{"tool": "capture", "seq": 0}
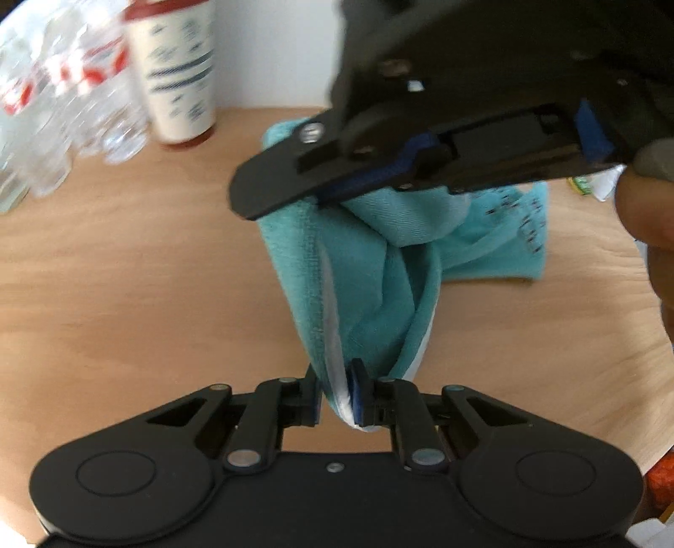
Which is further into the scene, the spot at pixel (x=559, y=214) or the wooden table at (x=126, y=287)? The spot at pixel (x=559, y=214).
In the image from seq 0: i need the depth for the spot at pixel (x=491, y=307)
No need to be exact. 25 centimetres.
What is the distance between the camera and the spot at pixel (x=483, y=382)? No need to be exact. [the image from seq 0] 22 centimetres.
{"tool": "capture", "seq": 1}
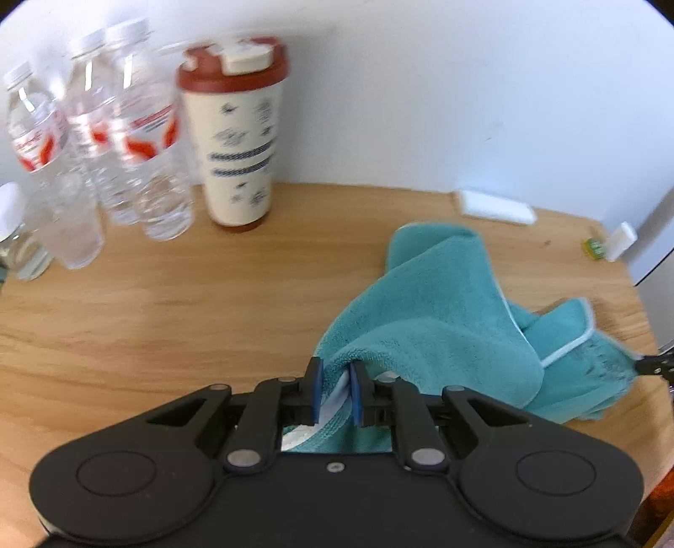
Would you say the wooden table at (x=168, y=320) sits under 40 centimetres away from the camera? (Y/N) Y.
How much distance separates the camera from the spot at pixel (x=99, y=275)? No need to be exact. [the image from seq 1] 26 centimetres.
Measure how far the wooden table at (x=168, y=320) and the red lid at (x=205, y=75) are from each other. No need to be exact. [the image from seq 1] 21 centimetres.
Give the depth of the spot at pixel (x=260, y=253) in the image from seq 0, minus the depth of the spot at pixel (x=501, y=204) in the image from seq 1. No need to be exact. -15 centimetres.
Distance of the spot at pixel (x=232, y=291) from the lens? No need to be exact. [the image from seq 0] 23 centimetres.
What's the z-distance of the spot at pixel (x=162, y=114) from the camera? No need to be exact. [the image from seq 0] 26 centimetres.
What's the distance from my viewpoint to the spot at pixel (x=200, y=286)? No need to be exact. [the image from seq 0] 23 centimetres.
